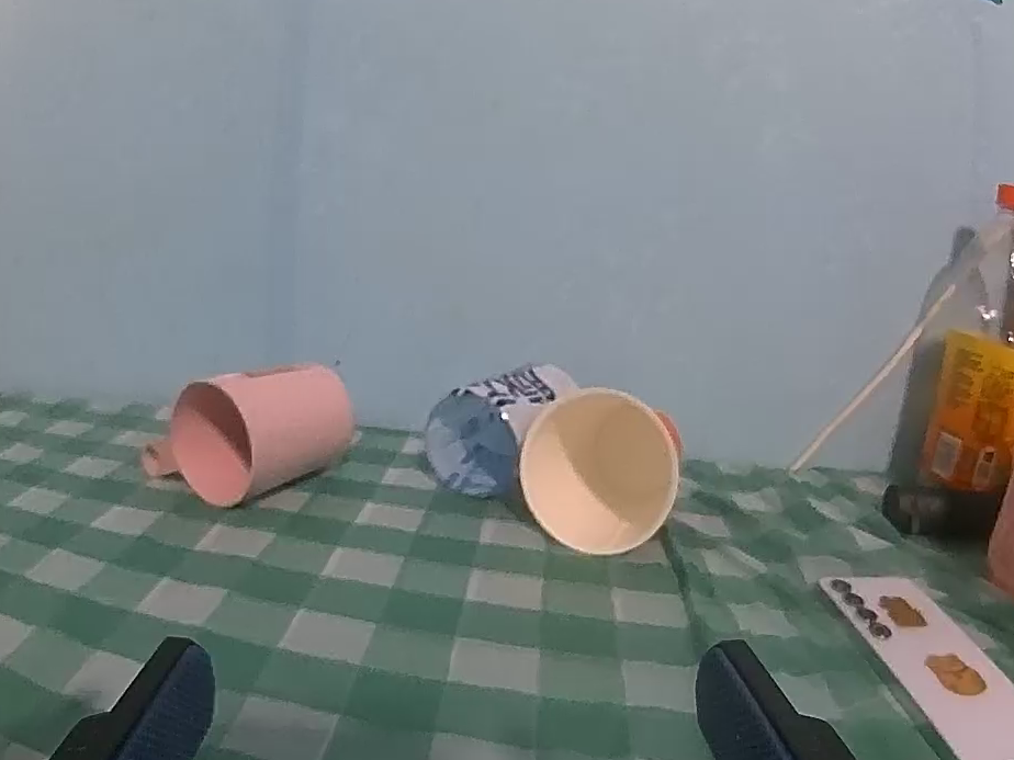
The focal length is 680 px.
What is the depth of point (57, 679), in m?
0.219
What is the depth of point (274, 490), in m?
0.400
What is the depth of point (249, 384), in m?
0.364
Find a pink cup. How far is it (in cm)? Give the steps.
Pixel: (220, 453)
Edges: (231, 374), (262, 492)
Apparent size = sqrt((262 - 231)^2 + (492 - 374)^2) = 122 px
True size ≈ 6.7 cm
Distance from the camera = focal length * true size / apparent size = 680 * 6.7 / 122 = 37.3 cm
